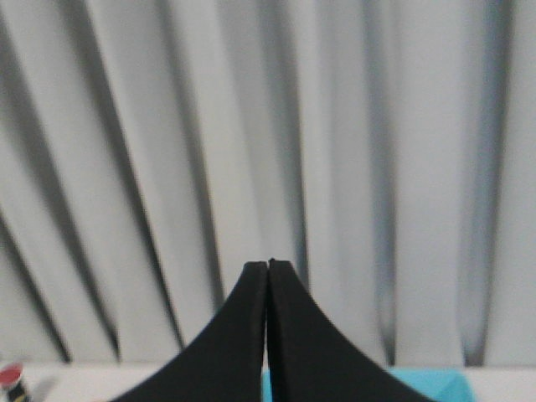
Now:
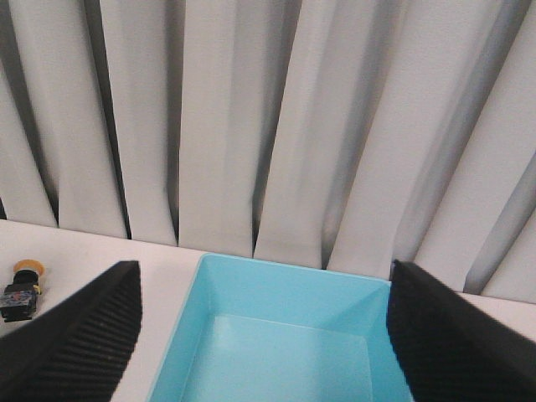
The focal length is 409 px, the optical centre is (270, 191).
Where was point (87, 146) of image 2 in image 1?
[139, 278]
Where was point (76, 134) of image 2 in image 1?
[128, 269]
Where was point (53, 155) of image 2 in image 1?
[110, 292]
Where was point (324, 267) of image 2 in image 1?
[392, 362]
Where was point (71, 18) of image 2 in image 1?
[114, 171]
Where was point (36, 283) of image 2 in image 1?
out of view
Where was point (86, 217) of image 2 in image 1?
[145, 347]
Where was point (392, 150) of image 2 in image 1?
[427, 228]
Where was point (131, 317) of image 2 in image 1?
on the gripper
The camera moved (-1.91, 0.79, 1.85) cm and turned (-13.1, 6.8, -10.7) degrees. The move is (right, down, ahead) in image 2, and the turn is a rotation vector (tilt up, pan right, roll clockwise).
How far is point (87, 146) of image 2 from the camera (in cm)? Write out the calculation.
Match in image 1: (139, 278)
Lens distortion: small
Without the rotation = (139, 278) rotated by (13.1, -6.8, 10.7) degrees = (80, 154)
Shift in y = 154 - 146 = 8 px, too small to triangulate
Depth ~ 56.9 cm
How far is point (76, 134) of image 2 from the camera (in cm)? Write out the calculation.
Match in image 1: (128, 269)
Lens distortion: small
Without the rotation = (128, 269) rotated by (13.1, -6.8, 10.7) degrees = (69, 143)
Shift in y = 143 - 134 = 9 px, too small to triangulate
Depth ~ 55.7 cm
